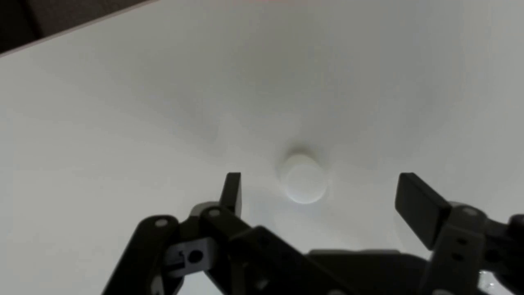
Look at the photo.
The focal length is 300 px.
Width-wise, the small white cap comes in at 2.7 cm.
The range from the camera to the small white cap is 17.7 cm.
